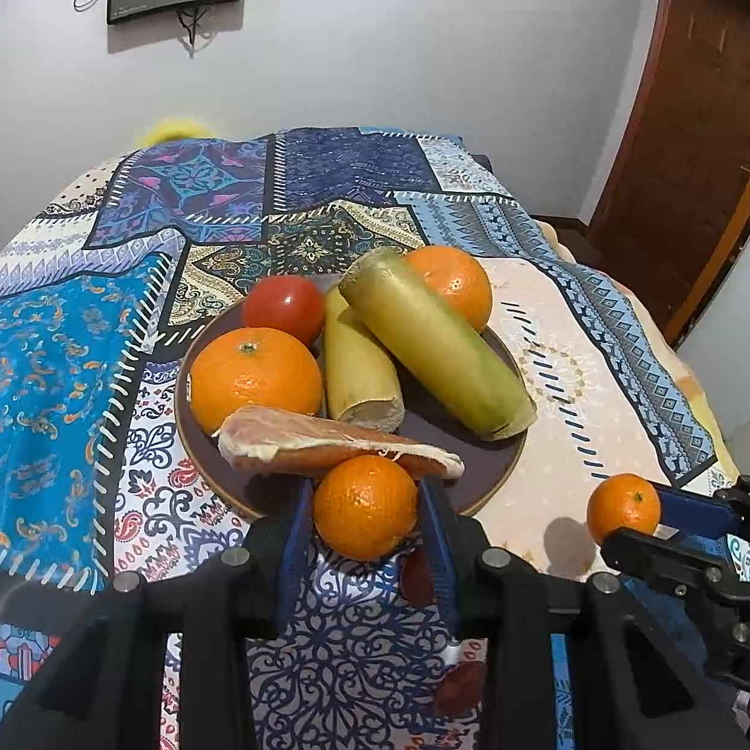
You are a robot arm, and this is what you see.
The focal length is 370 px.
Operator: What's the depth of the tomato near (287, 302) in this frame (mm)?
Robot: 195 mm.
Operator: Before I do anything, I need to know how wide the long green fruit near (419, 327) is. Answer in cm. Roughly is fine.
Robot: 4 cm.
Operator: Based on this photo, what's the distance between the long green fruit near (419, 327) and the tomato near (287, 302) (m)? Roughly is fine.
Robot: 0.07 m.
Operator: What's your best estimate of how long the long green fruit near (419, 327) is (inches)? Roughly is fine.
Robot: 4 in.
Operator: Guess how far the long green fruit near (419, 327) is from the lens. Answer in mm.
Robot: 171 mm.
